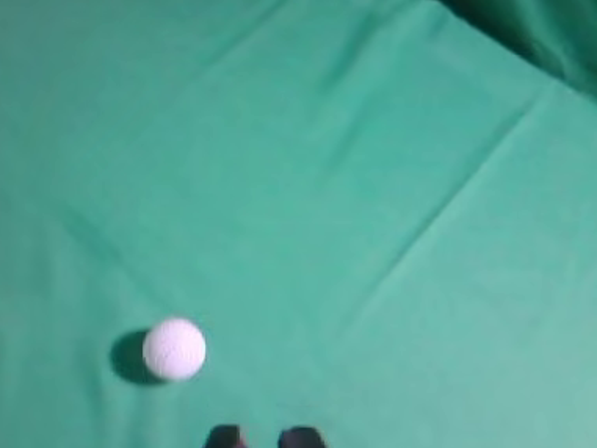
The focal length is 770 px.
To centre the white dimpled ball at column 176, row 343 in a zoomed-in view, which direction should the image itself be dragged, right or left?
right
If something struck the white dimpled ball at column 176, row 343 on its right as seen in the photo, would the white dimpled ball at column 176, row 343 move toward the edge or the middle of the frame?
the edge
